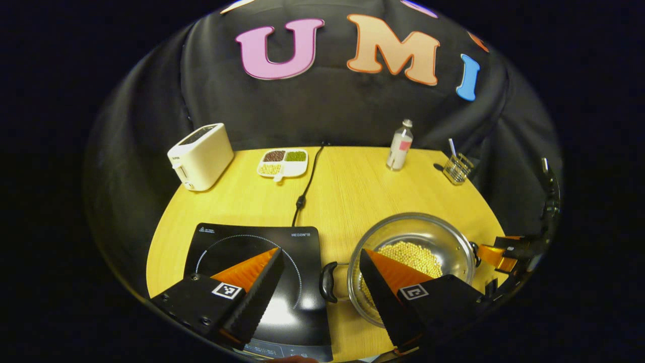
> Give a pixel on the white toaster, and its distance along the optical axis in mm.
200,156, 352 millimetres
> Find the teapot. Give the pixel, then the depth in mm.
I can't find the teapot in this picture.
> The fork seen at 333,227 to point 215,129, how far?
No fork in view, so I can't say.
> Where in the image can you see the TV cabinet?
I can't find the TV cabinet in this picture.
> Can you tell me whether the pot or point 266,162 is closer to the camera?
The pot is closer to the camera.
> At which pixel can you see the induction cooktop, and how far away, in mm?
242,242, 259 millimetres
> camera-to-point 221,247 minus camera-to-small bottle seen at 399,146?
Roughly -216 millimetres.
